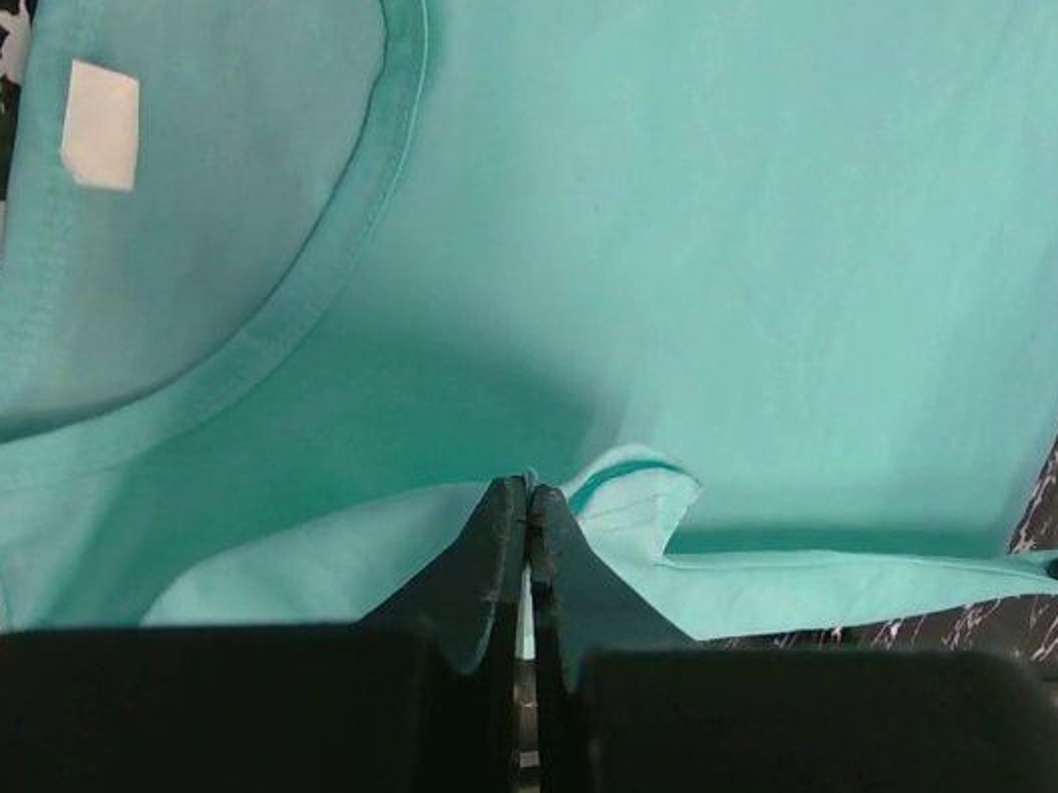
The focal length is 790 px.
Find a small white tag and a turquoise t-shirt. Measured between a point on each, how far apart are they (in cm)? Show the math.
Small white tag: pixel (99, 143), depth ≈ 18.8 cm
Turquoise t-shirt: pixel (767, 197), depth ≈ 31.0 cm
Gap across the image ≈ 19.8 cm
Depth gap = 31.0 - 18.8 = 12.2 cm
Distance = sqrt(gap across the image^2 + depth gap^2) = sqrt(19.8^2 + 12.2^2) = 23.3 cm
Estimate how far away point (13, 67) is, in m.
0.17
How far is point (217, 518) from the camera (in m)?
0.24
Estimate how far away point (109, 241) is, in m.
0.20
